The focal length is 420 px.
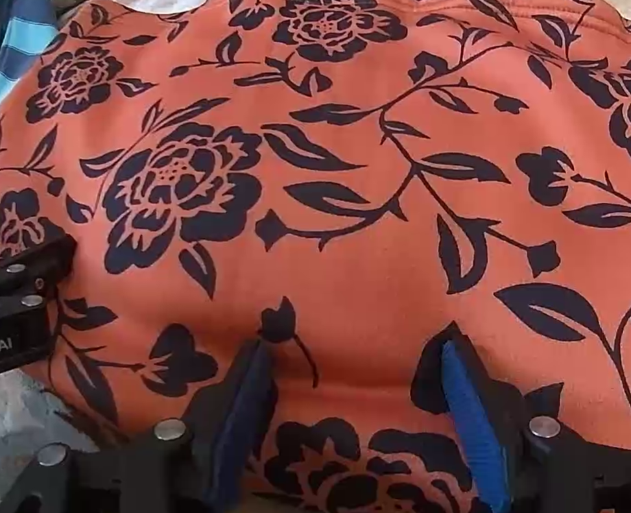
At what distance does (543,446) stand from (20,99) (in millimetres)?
313

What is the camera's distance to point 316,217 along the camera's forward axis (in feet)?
0.446

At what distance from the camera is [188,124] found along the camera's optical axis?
17.4 cm

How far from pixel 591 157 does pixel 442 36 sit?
98 millimetres

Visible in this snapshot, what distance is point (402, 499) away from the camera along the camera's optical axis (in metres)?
0.099

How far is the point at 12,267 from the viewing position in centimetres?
13.0

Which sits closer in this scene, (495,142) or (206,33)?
(495,142)

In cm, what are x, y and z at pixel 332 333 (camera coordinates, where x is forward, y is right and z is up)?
(11.6, 0.5, -2.1)

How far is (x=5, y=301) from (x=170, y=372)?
0.206 feet

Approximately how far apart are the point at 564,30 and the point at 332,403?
215 millimetres

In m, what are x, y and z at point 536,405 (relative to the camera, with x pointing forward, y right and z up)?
(0.097, 0.058, -0.041)

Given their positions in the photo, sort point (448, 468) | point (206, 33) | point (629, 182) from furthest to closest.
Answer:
point (206, 33) > point (629, 182) > point (448, 468)

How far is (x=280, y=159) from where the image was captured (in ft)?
0.506

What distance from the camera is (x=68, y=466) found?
0.219 feet

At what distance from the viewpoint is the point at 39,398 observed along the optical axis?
0.471ft

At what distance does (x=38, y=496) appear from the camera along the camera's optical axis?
5.7cm

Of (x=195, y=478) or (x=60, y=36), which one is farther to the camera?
(x=60, y=36)

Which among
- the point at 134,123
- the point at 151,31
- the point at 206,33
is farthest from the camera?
the point at 151,31

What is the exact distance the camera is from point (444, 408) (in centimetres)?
10.7

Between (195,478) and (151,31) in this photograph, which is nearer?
(195,478)

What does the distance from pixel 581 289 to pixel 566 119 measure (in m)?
0.074

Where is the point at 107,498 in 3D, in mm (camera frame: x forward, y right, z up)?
(67, -43, -49)

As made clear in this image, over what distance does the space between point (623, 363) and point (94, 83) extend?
0.969 ft
